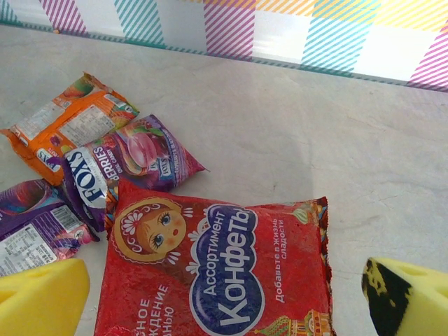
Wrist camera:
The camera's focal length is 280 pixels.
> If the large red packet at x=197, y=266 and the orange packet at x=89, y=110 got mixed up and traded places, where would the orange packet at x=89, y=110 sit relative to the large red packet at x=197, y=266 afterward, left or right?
Right
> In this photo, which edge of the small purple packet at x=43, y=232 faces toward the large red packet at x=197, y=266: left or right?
Right
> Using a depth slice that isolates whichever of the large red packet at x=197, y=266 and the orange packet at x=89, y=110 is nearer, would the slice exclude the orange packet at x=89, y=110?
Yes
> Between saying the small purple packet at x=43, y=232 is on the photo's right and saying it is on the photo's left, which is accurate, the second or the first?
The second
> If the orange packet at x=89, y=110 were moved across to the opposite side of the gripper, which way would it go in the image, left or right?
Right
